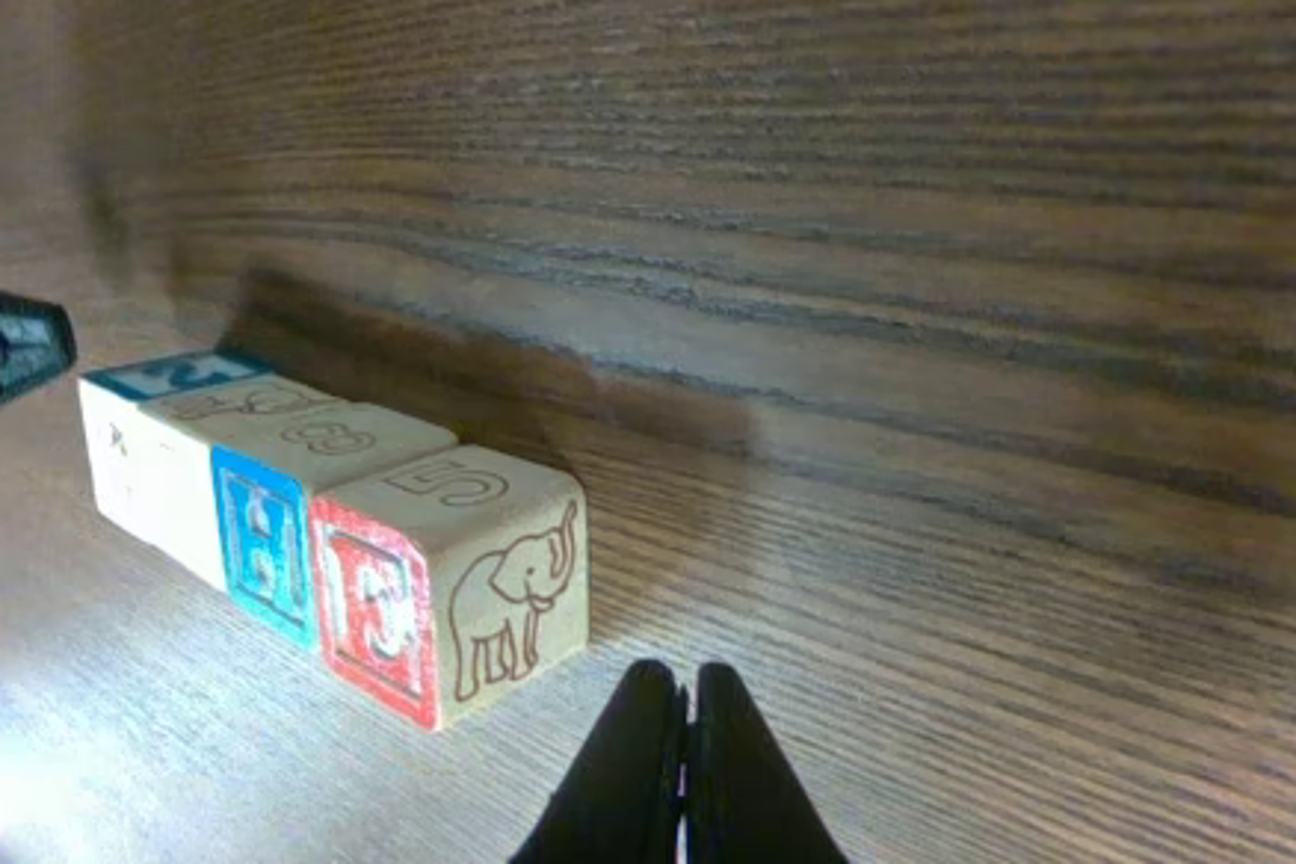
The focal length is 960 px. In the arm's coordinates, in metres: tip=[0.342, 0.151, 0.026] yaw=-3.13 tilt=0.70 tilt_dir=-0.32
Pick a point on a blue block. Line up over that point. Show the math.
Blue block: at (255, 492)
Spot straight below the gripper: (866, 576)
Gap right in the picture ≈ -0.092 m
Gap up in the picture ≈ -0.001 m
Picture right, in the arm's axes = (cos(yaw), sin(yaw)) = (cos(-3.13), sin(-3.13)) = (-1.000, -0.012)
Picture up, in the arm's axes = (-sin(yaw), cos(yaw)) = (0.012, -1.000)
Move = gap right × picture right + gap up × picture up = -0.092 × (-1.000, -0.012) + (-0.001) × (0.012, -1.000) = (0.092, 0.002) m
Target = tip + move = (0.342, 0.151) + (0.092, 0.002) = (0.434, 0.153) m
Distance to move = √(0.092² + 0.002²) = 0.092 m
Lined up before the move (within 0.02 m)? 0.092 ≥ 0.02, so no
